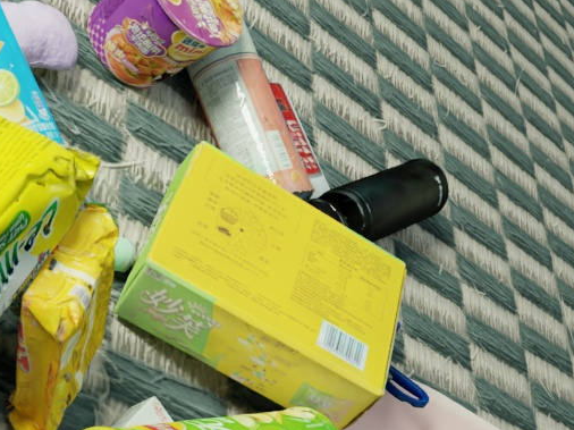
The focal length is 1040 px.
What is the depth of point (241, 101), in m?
0.93
